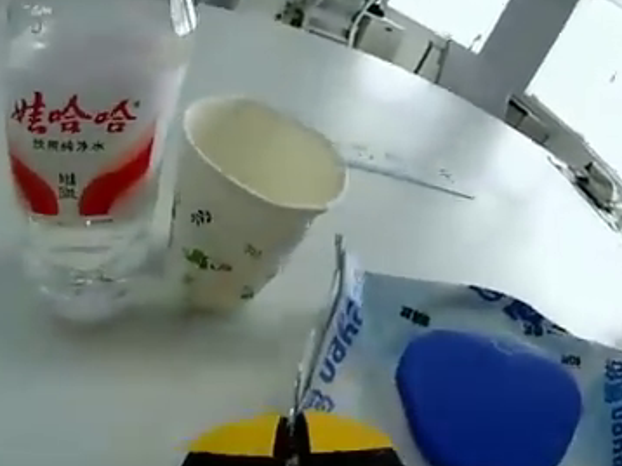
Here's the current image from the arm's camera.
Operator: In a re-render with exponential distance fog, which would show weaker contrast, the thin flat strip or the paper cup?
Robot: the thin flat strip
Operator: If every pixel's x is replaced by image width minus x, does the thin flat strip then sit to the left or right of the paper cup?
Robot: left
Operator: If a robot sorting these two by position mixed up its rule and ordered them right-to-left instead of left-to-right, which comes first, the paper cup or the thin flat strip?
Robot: the thin flat strip
